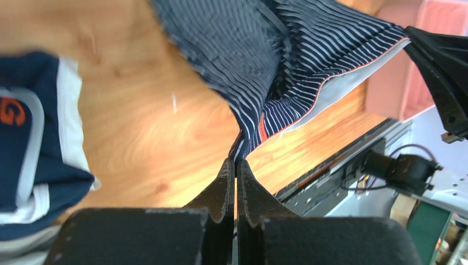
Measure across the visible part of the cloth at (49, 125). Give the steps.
Actual size ~ 13.9 cm
Opposite edges: (49, 56), (49, 224)
Apparent size = 224 - 56 = 168 px
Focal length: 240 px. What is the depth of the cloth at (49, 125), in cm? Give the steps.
Depth = focal length * actual size / apparent size = 240 * 13.9 / 168 = 19.9 cm
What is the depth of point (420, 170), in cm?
51.1
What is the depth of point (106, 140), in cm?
24.2
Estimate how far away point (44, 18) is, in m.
0.19
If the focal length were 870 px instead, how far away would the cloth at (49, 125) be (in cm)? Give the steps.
Depth = focal length * actual size / apparent size = 870 * 13.9 / 168 = 72.0 cm
